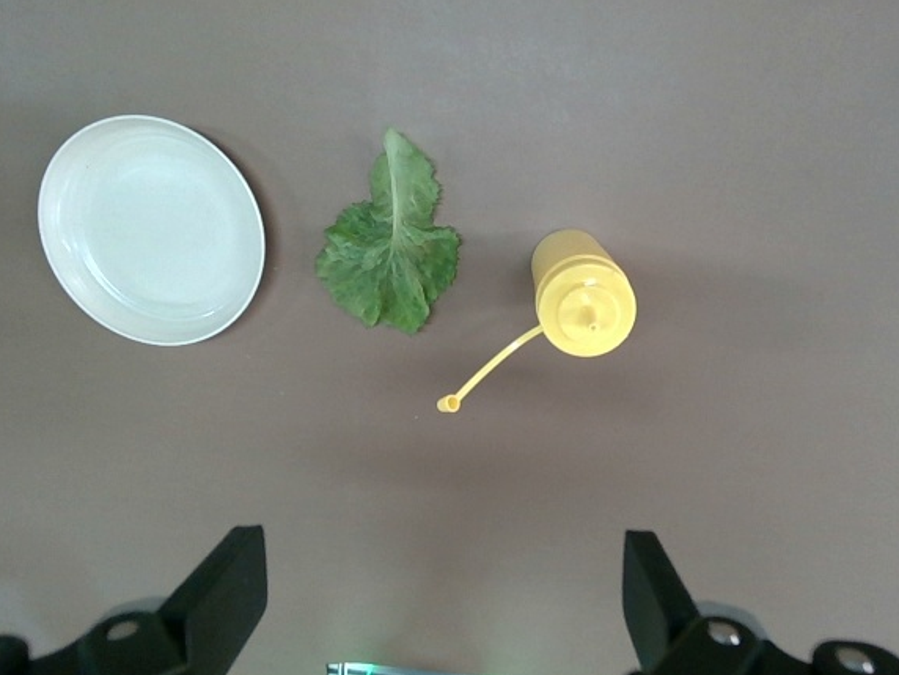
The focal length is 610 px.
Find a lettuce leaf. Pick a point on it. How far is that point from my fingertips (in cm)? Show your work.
Where the fingertips would meet: pixel (450, 545), depth ≈ 16.4 cm
Lettuce leaf: pixel (388, 250), depth ≈ 52.3 cm
Forward = object depth - fingertip depth = 52.3 - 16.4 = 35.9 cm
Right of the fingertips ≈ -7.7 cm
Down from the fingertips ≈ -12.2 cm
Total distance = √(forward² + right² + down²) = √(35.9² + (-7.7)² + (-12.2)²) = 38.7 cm
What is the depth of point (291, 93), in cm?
51.1
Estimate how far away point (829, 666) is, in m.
0.095
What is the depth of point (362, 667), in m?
0.666
